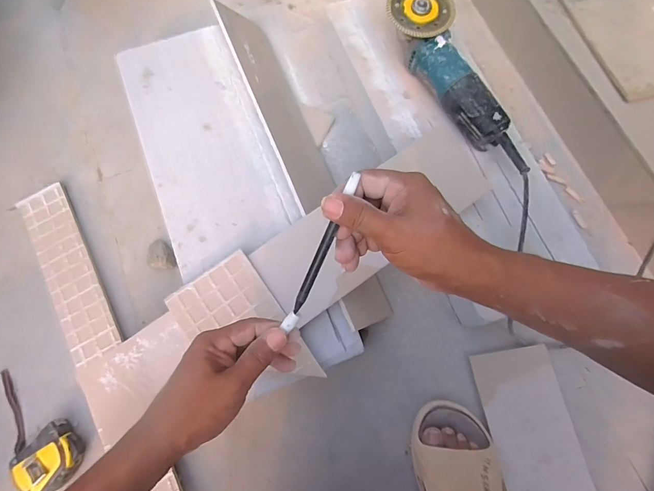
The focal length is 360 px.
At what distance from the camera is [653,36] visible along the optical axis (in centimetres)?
59.6

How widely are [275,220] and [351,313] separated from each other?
7.21 inches

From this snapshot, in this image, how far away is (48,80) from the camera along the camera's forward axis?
68.6 cm

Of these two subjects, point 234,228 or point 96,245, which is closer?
point 234,228

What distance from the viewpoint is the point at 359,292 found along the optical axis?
0.564 m

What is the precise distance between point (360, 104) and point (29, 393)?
695 mm

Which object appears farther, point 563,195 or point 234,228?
point 563,195

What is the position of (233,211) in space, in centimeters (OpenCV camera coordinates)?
(-13.6, -4.9, 52.3)

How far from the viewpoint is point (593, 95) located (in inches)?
22.87

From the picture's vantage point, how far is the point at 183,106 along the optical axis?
0.573m

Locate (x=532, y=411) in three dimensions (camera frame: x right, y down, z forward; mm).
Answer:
(290, 235, 512)

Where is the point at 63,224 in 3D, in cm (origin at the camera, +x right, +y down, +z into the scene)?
(-42.8, -3.3, 58.6)

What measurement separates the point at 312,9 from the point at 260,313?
2.009ft

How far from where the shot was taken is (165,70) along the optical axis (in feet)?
1.957

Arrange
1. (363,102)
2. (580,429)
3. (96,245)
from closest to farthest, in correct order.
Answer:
(580,429) < (96,245) < (363,102)

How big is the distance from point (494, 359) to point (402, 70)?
47.7 centimetres

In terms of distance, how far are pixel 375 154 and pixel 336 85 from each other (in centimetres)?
17.4

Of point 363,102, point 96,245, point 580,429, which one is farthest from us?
point 363,102

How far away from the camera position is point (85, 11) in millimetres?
740

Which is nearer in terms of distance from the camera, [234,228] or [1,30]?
[234,228]

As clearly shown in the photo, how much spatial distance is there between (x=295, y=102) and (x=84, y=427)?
0.593 m

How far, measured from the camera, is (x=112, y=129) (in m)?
0.654

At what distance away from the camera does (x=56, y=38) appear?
2.360 ft
